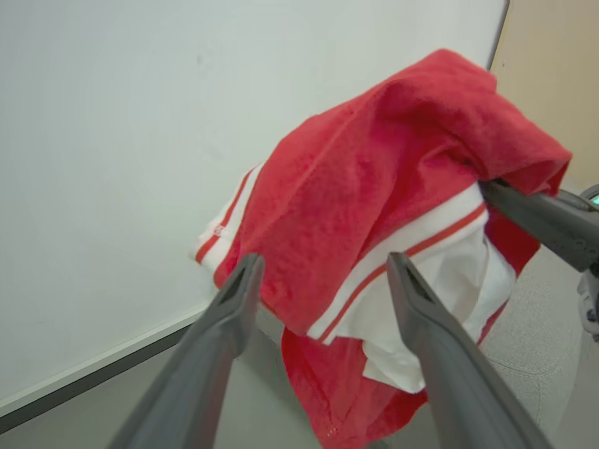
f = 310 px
Distance of the spot at (488, 84) from the lens?
1: 10.6in 2: 5.0in 3: 2.4in
Answer:
2
Give me the range from the camera to the spot at (421, 93).
1: 4.9in 2: 2.6in
Answer:
1
Estimate the depth separation of the spot at (560, 59) relative to the spot at (241, 368).
1: 23.0in 2: 15.1in
Answer:
2
